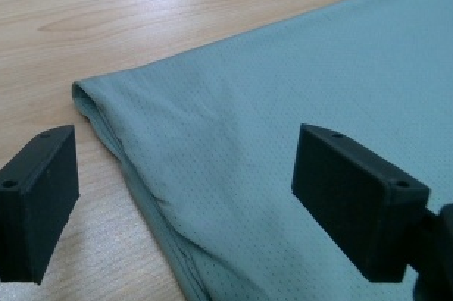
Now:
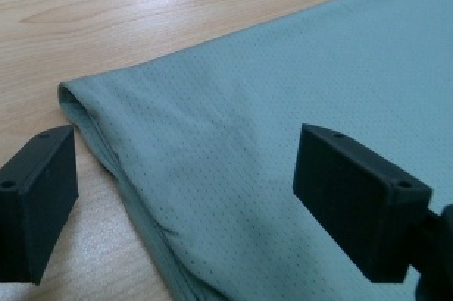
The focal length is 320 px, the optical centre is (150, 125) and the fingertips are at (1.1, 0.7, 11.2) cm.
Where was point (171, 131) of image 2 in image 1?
[166, 122]
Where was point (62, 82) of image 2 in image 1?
[75, 81]
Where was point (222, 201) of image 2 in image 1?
[208, 181]
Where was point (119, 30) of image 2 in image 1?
[124, 36]
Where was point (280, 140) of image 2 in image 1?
[259, 132]
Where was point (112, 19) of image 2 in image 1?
[117, 27]
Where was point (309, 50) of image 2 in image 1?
[291, 55]
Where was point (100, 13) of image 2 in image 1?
[107, 22]
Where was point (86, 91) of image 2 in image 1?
[95, 88]
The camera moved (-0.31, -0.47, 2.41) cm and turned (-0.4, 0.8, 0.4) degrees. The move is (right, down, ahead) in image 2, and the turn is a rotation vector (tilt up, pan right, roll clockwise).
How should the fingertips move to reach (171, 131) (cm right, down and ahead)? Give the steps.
In image 1: (166, 122)
Lens distortion: small
With the camera's turn undone = (166, 122) rotated by (0.4, -0.8, -0.4) degrees = (161, 120)
Shift in y = 120 − 131 = -11 px
Pixels from centre = 120 − 125 = -5 px
Depth = (focal length × move down − pixels from centre × move ahead) / shift = (320 × (-0.47) − (-5) × 2.41) / (-11) = (-150.4 − (-12.05)) / (-11) = -138.35 / (-11) = 12.6 cm
Right of the camera = (x − centre x) × depth / focal length = (171 − 150) × 12.6 / 320 = 0.8 cm
Down from the camera = (y − centre y) × depth / focal length = (131 − 125) × 12.6 / 320 = 0.2 cm
Offset = (right, down, depth) − fingertips = (0.8, 0.2, 12.6) − (1.1, 0.7, 11.2) = (-0.3, -0.5, 1.4) cm
Is that point where the fingertips would close? maybe
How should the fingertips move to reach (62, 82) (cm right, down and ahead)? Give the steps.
In image 1: (75, 81)
Lens distortion: small
With the camera's turn undone = (75, 81) rotated by (0.4, -0.8, -0.4) degrees = (70, 79)
Shift in x = 70 − 62 = 8 px, too small to triangulate
Depth by eye ≈ 12.6 cm
Right of the camera = (x − centre x) × depth / focal length = (62 − 150) × 12.6 / 320 = -3.5 cm
Down from the camera = (y − centre y) × depth / focal length = (82 − 125) × 12.6 / 320 = -1.7 cm
Offset = (right, down, depth) − fingertips = (-3.5, -1.7, 12.6) − (1.1, 0.7, 11.2) = (-4.6, -2.4, 1.4) cm
Is that point where the fingertips would close? no
